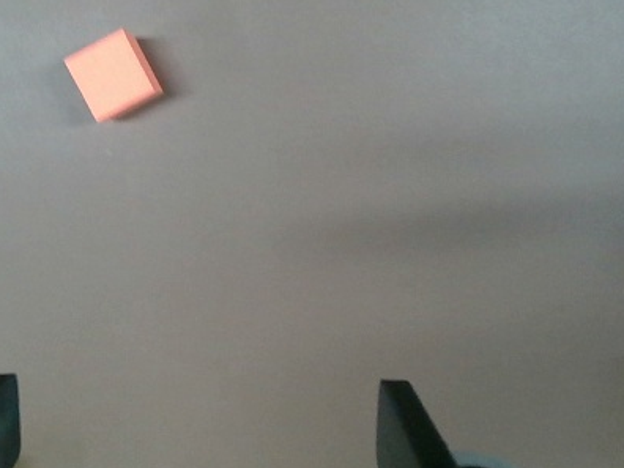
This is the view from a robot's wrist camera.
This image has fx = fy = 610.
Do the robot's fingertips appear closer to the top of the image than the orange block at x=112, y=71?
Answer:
no
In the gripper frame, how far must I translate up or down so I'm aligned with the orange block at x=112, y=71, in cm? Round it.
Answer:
12 up
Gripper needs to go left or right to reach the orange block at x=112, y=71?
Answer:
left
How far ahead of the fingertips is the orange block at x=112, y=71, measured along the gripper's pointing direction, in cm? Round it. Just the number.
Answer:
38
